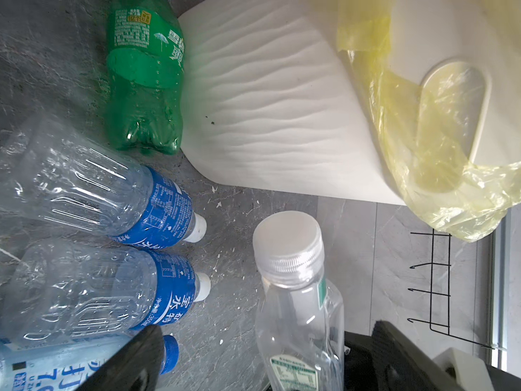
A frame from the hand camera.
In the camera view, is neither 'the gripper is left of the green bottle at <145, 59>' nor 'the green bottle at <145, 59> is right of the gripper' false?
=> no
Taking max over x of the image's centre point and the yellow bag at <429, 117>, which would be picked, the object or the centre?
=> the object
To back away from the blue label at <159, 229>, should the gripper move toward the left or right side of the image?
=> right
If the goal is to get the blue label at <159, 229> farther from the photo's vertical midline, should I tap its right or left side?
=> right
